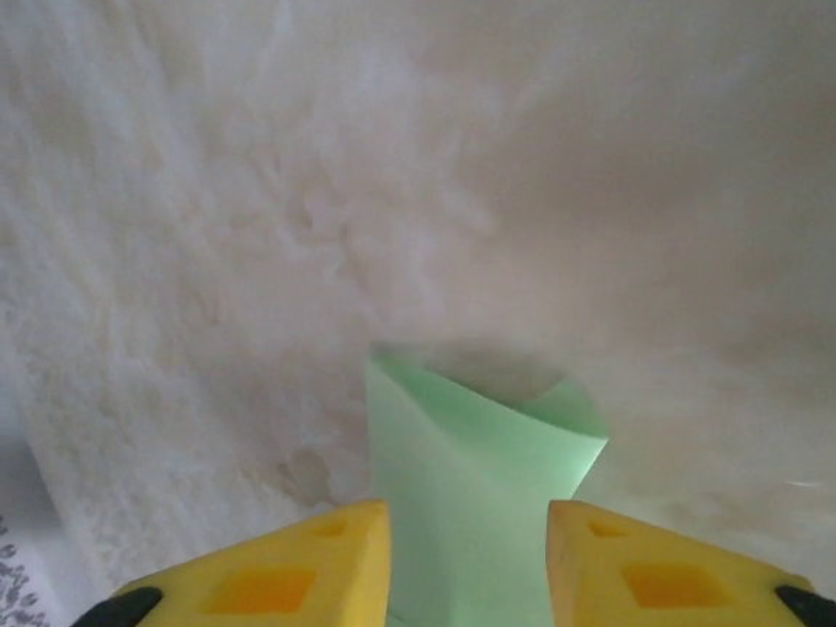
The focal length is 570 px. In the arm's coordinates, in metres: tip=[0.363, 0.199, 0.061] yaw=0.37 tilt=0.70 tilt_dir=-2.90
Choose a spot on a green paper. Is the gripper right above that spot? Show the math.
Green paper: pixel (470, 467)
Spot straight below the gripper: (614, 402)
Offset right in the image ≈ -0.042 m
Offset up in the image ≈ -0.036 m
Image right, in the arm's axes = (cos(yaw), sin(yaw)) = (cos(0.37), sin(0.37)) = (0.932, 0.362)
Image up, in the arm's axes = (-sin(yaw), cos(yaw)) = (-0.362, 0.932)
Move = offset right × image right + offset up × image up = -0.042 × (0.932, 0.362) + (-0.036) × (-0.362, 0.932) = (-0.026, -0.049) m
New position = tip + move = (0.363, 0.199) + (-0.026, -0.049) = (0.337, 0.150) m
Length of the move = √((-0.026)² + (-0.049)²) = 0.055 m
Lined up (within 0.02 m)? 0.055 ≥ 0.02, so no
